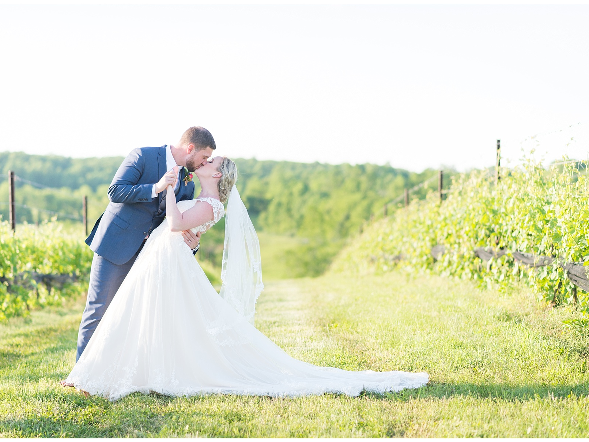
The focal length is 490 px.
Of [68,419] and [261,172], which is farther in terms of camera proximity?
[261,172]

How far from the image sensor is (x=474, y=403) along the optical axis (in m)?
3.27

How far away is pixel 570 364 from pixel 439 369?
40.2 inches

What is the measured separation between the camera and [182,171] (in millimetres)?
4214

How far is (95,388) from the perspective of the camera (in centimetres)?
367

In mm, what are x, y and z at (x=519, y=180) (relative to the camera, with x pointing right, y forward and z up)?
(3151, 6827, 571)

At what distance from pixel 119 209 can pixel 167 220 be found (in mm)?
524

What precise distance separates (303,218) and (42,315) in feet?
189

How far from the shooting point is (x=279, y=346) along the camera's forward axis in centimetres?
525

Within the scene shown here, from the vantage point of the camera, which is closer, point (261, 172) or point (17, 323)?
point (17, 323)

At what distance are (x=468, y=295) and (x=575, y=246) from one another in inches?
101

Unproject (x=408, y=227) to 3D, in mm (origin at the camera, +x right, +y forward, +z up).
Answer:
(2915, 12403, -172)

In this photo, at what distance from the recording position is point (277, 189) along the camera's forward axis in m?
71.5

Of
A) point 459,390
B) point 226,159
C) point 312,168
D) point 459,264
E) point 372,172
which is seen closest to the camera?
point 459,390

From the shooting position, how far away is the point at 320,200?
225 feet

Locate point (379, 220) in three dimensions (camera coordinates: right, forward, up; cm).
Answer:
(343, 1971, 2)

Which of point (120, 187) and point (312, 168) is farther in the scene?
point (312, 168)

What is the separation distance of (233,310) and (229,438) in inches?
53.4

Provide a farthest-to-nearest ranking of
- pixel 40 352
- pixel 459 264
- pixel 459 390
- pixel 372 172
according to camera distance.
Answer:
1. pixel 372 172
2. pixel 459 264
3. pixel 40 352
4. pixel 459 390

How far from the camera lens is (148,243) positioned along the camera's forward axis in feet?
13.5

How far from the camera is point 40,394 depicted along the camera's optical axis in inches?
145

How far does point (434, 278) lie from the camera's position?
9902 mm

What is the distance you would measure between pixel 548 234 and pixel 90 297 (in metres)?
4.88
